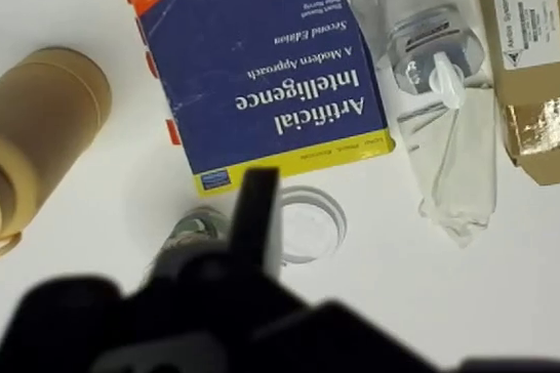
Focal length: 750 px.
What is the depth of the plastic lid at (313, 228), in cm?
77.1
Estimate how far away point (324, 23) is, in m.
0.646
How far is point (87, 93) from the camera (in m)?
0.659
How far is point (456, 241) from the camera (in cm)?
77.5
